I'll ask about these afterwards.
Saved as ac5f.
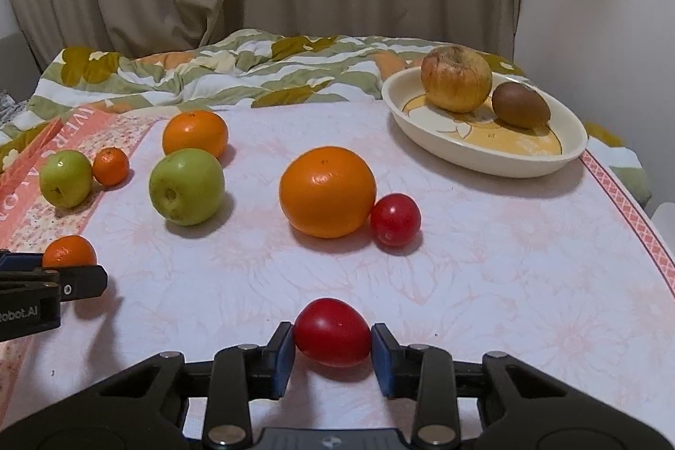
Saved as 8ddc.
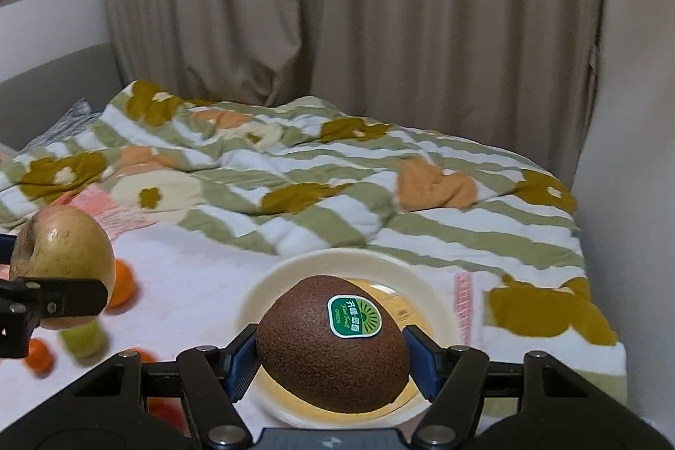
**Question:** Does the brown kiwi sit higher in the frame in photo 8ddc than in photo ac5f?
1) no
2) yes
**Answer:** 1) no

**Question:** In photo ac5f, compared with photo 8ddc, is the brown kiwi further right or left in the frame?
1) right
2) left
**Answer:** 1) right

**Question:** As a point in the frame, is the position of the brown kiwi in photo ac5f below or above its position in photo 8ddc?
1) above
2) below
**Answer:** 1) above

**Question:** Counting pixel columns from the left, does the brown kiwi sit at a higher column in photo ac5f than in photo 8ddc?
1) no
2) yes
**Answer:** 2) yes

